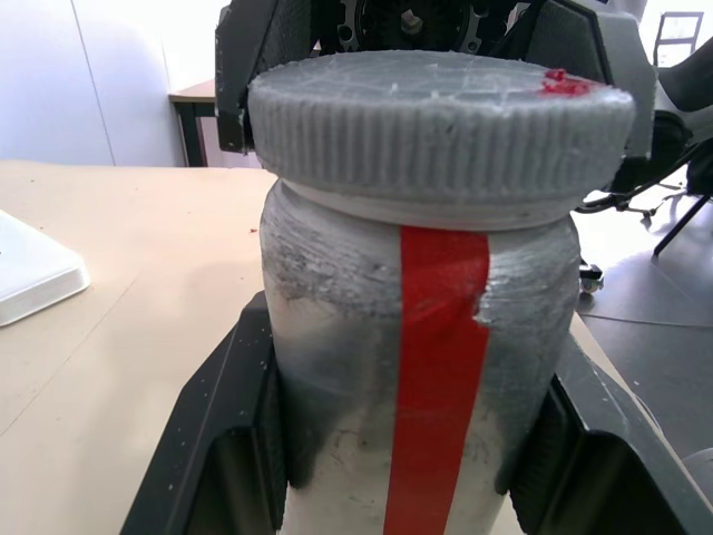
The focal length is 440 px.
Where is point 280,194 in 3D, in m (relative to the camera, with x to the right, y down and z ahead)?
(-0.011, -0.010, 0.061)

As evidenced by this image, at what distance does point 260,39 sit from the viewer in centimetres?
7.0

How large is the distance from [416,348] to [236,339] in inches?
1.20

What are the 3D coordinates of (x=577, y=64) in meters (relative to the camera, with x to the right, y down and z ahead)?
(0.038, -0.036, 0.075)

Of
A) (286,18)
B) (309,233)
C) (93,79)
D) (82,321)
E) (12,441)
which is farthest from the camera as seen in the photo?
(93,79)

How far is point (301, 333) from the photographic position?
58 millimetres

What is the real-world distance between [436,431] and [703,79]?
0.317m

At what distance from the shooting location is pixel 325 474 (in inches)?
2.63

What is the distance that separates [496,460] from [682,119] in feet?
1.016

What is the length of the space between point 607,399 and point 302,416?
1.69 inches

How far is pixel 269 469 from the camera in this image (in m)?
0.063

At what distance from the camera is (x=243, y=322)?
73 millimetres

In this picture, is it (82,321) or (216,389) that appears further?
(82,321)

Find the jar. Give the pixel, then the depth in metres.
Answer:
(412, 367), 0.055 metres

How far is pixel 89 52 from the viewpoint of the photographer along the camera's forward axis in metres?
0.883

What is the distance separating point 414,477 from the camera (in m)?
0.063

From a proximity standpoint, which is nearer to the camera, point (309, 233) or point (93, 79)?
point (309, 233)

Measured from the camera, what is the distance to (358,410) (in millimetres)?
58
